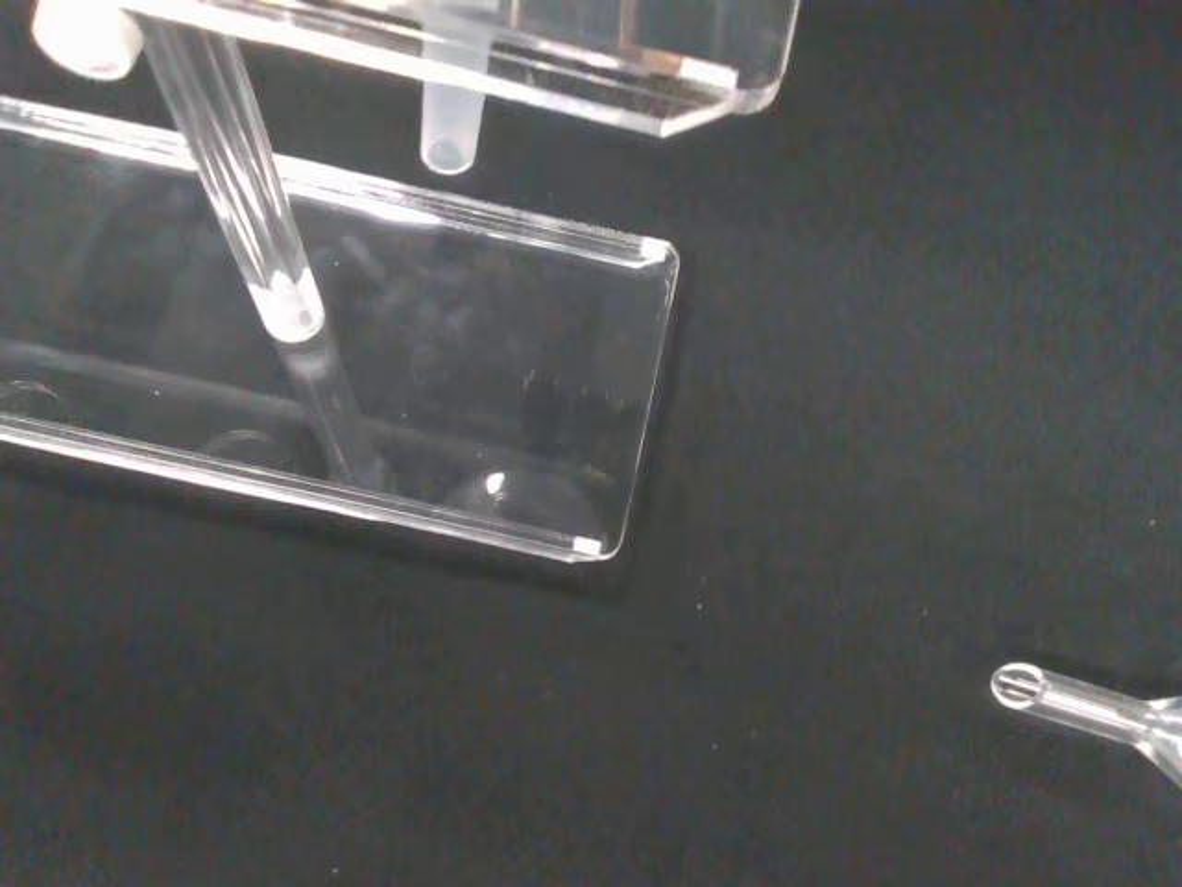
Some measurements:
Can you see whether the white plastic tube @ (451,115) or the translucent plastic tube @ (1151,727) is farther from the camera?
the translucent plastic tube

